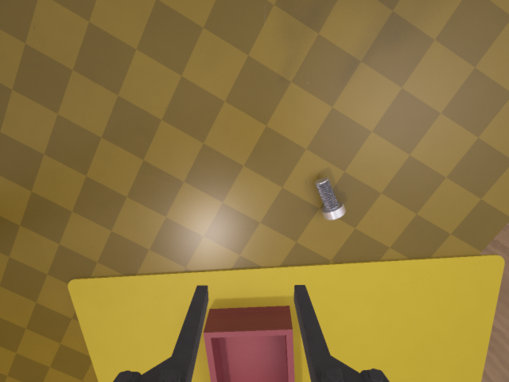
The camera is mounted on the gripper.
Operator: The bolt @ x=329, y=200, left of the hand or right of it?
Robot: From what I can see, right.
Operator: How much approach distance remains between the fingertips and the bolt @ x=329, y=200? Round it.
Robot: Looks like 16 cm.
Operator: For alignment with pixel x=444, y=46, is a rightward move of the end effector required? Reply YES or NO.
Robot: YES.
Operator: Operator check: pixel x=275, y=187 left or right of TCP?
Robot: Easy: right.
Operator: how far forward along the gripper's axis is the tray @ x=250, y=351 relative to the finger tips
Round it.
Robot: Estimated 18 cm.
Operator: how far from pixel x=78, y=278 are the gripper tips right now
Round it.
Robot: Estimated at 32 cm.
